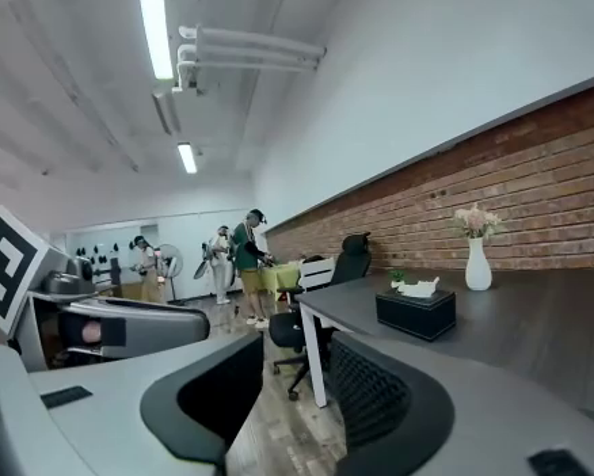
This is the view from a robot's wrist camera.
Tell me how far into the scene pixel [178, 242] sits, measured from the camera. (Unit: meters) 4.427 m, roughly.
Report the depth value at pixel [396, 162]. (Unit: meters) Somewhere near 1.141 m.
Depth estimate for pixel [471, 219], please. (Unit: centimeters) Approximately 59.9 cm.
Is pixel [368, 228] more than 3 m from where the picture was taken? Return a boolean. false
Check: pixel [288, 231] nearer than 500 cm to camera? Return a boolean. true
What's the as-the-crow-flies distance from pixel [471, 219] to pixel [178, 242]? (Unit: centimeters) Somewhere around 512.7 cm.
